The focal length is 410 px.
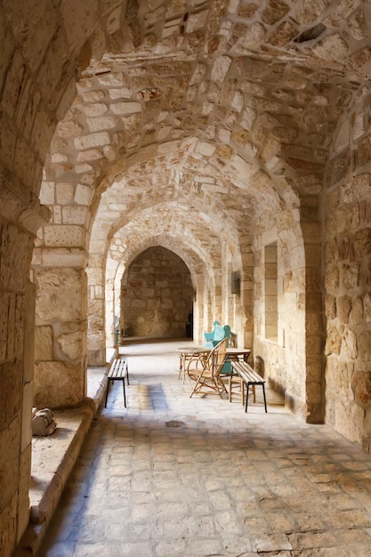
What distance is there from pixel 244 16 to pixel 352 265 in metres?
2.09

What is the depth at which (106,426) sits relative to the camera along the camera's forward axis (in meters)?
3.94

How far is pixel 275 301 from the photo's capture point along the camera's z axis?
19.9ft

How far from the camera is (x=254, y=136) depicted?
388 centimetres

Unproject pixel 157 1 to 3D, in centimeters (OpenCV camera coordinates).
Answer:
(-14, -144, 214)

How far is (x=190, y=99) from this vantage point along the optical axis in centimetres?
353

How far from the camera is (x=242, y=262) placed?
6.74 m

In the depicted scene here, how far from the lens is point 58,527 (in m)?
2.16

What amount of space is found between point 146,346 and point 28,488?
9.27 meters

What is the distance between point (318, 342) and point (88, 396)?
2.39 meters

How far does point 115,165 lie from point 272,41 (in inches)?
68.5

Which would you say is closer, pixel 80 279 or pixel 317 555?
pixel 317 555

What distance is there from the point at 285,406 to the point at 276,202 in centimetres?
232

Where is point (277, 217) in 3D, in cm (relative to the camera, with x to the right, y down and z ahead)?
(103, -69, 464)

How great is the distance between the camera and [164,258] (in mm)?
13891

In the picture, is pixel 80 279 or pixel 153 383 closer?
pixel 80 279

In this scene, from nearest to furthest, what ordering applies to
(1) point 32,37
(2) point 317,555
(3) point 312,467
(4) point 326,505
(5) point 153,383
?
(1) point 32,37
(2) point 317,555
(4) point 326,505
(3) point 312,467
(5) point 153,383

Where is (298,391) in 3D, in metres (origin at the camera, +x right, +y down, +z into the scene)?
(1.19, 1.19, 4.33)

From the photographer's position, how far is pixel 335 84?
3266 millimetres

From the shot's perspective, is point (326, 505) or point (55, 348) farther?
point (55, 348)

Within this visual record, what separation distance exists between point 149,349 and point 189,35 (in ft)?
28.3

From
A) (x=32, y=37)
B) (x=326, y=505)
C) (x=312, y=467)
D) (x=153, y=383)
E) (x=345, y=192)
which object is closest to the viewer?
(x=32, y=37)

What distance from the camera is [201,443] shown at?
11.5 feet
